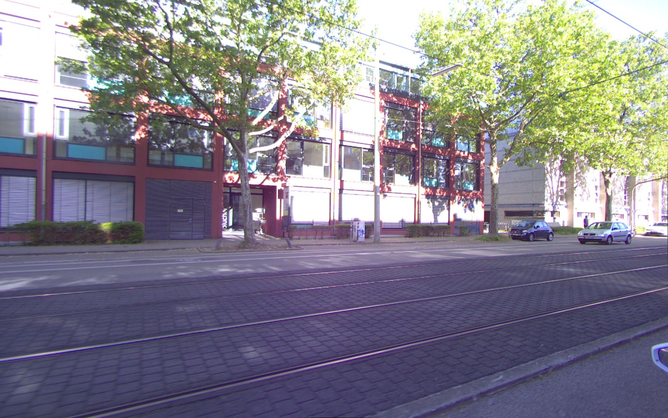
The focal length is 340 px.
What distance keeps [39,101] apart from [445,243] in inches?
817

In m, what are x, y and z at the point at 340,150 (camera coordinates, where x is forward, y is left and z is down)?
(23.43, -0.27, -4.01)

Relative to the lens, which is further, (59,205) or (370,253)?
(59,205)

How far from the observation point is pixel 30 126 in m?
18.6

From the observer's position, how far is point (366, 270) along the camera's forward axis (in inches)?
317

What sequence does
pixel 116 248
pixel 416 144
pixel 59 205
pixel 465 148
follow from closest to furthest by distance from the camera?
pixel 116 248 < pixel 59 205 < pixel 416 144 < pixel 465 148

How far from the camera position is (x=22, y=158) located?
15034mm

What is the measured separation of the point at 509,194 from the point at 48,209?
130ft

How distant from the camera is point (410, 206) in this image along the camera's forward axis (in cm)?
2654

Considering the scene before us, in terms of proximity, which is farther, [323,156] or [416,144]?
[416,144]

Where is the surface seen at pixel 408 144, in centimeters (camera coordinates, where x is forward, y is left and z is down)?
(2622, -548, -493)

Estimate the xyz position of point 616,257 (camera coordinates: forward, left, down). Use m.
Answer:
(11.54, -9.42, 1.51)

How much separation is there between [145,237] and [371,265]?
502 inches

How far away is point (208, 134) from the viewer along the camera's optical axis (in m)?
19.1

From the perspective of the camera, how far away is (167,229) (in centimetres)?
1796

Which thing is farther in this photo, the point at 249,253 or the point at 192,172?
the point at 192,172

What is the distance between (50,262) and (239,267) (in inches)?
221

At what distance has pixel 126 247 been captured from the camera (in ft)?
44.6

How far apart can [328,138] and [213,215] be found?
870 centimetres

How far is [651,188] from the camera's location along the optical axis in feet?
159

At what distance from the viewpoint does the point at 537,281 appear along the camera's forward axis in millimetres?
7216

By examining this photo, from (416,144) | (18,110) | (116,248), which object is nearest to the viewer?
(116,248)

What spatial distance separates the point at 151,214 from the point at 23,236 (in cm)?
496
